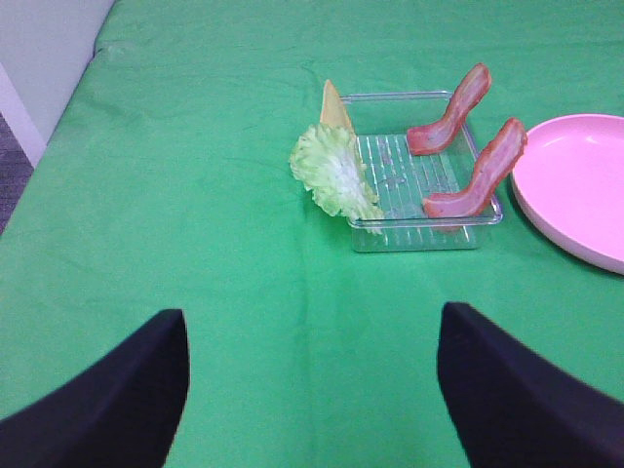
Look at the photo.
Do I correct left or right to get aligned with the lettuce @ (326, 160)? Right.
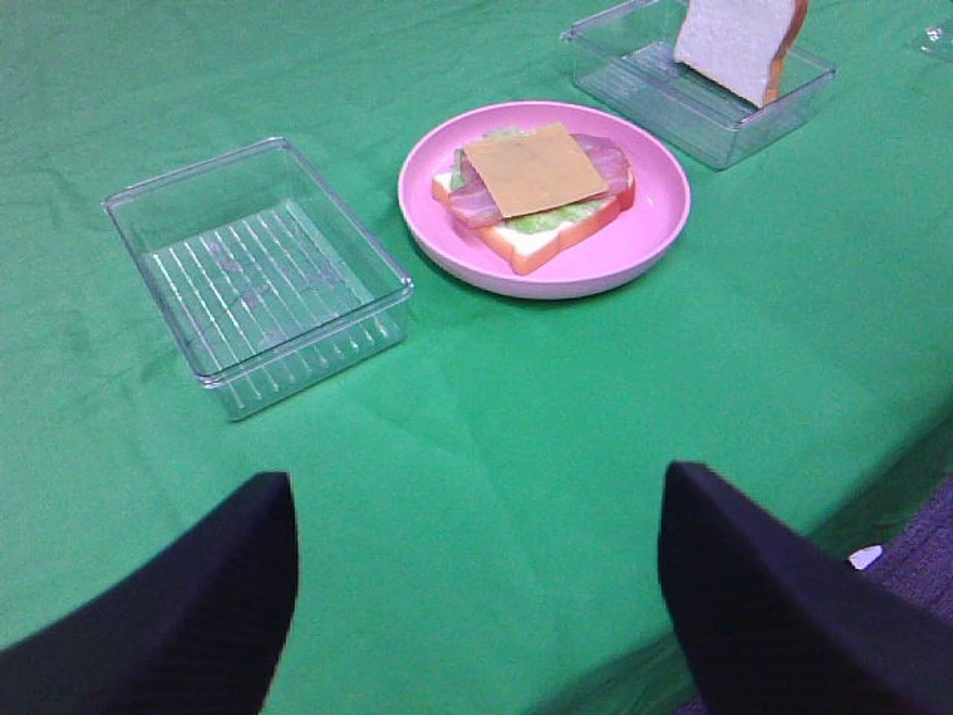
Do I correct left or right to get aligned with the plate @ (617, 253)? Right.
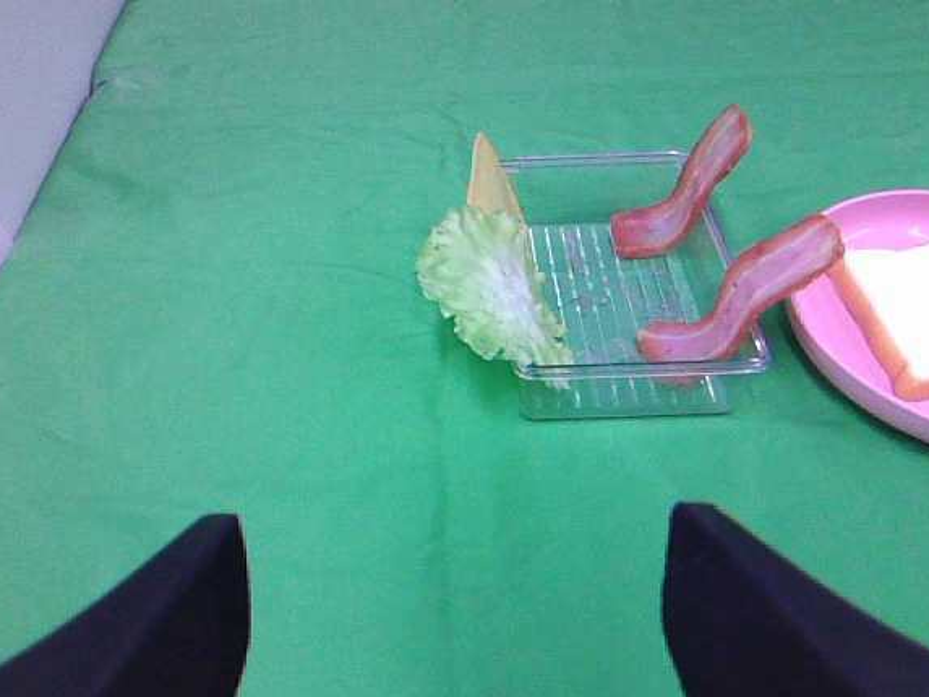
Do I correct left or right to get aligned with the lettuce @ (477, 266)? Right.
